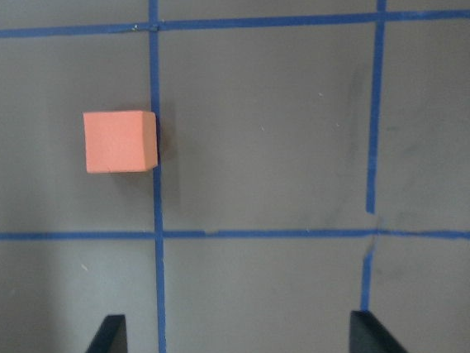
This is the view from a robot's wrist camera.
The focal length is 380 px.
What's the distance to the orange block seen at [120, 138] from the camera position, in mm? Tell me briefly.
The camera sees the orange block seen at [120, 138] at a depth of 375 millimetres.
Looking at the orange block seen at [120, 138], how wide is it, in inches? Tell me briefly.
The breadth of the orange block seen at [120, 138] is about 2.8 inches.
